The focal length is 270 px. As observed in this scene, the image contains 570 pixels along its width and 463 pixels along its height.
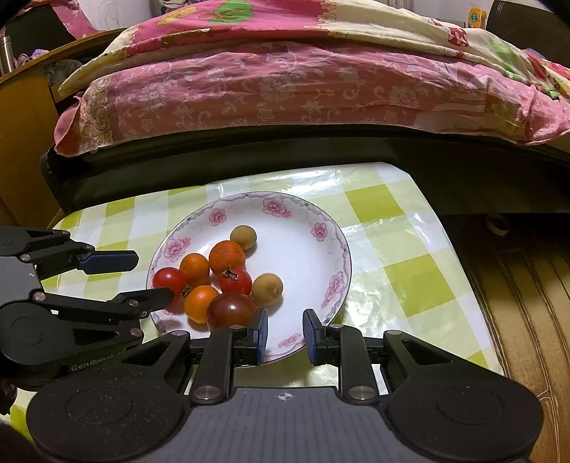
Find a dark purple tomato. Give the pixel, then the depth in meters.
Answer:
(232, 311), 0.181 meters

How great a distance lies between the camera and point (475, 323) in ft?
0.62

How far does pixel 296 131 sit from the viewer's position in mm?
317

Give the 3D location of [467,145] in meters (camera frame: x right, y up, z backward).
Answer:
(0.278, 0.162, -0.313)

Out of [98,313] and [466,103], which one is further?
[466,103]

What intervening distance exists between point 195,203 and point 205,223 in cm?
6.3

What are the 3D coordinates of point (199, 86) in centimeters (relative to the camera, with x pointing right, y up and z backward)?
(-11.0, 20.7, -27.2)

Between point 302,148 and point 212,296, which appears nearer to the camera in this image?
point 212,296

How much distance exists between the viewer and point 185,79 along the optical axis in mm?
269

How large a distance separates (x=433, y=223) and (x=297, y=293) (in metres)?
0.18

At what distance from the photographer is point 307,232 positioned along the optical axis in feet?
0.85

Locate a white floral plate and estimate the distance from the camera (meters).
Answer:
[310, 256], 0.249 meters

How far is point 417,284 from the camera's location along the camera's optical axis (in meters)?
0.23

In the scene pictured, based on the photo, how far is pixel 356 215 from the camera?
289mm

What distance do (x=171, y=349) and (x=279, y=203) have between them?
21.7 centimetres

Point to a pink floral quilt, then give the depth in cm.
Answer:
[285, 81], 27.1 cm

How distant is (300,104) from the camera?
0.29m

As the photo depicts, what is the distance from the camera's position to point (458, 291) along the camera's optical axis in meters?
0.21

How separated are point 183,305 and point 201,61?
0.978 feet

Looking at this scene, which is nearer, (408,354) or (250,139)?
(408,354)
